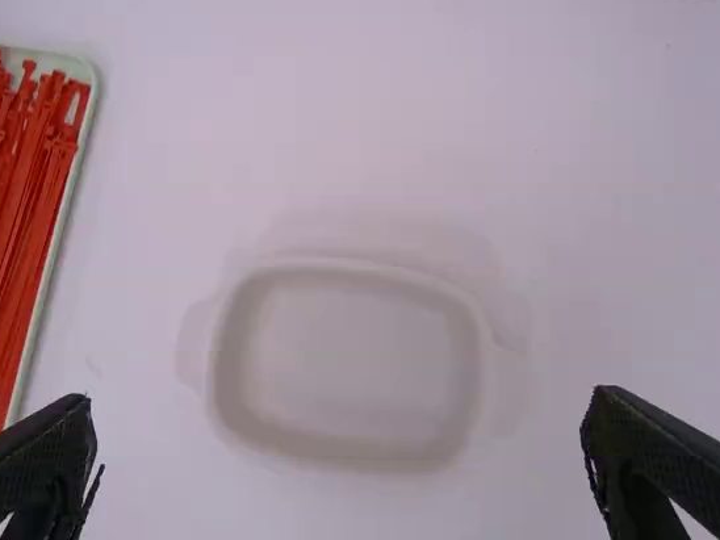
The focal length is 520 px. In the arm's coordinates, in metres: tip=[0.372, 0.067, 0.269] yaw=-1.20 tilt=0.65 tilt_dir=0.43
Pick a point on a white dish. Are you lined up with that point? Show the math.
White dish: pixel (356, 363)
Going straight down, the gripper lands at: (362, 352)
Offset right in the picture ≈ -0.004 m
Offset up in the picture ≈ -0.007 m
Picture right, in the arm's axes = (cos(yaw), sin(yaw)) = (cos(-1.20), sin(-1.20)) = (0.362, -0.932)
Picture up, in the arm's axes = (-sin(yaw), cos(yaw)) = (0.932, 0.362)
Move = offset right × picture right + offset up × picture up = -0.004 × (0.362, -0.932) + (-0.007) × (0.932, 0.362) = (-0.008, 0.001) m
Target = tip + move = (0.372, 0.067) + (-0.008, 0.001) = (0.364, 0.068) m
Distance to move = √((-0.008)² + 0.001²) = 0.008 m
Lined up (within 0.02 m)? 0.008 < 0.02, so yes
